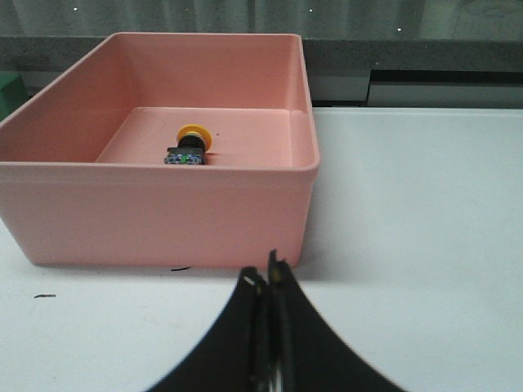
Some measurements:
lateral delta fingertips to the pink bin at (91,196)
Answer: Left 12 cm
How far must the end effector move forward until its tips are level with the pink bin?
Answer: About 16 cm
